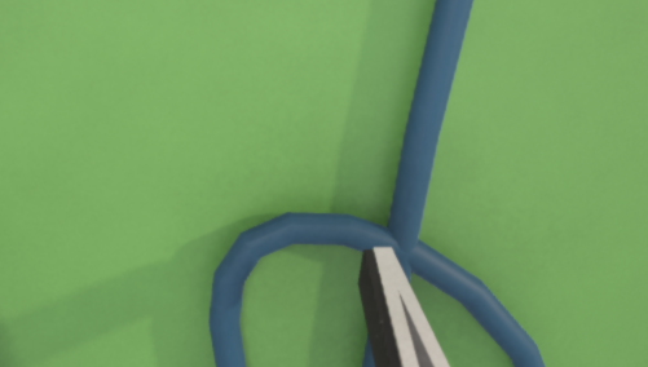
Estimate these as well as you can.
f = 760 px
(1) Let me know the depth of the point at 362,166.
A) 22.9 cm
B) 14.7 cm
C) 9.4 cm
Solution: B
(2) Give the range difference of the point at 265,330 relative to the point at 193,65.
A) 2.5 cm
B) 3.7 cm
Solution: A
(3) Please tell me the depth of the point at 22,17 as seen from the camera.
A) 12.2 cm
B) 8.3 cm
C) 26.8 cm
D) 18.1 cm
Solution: A
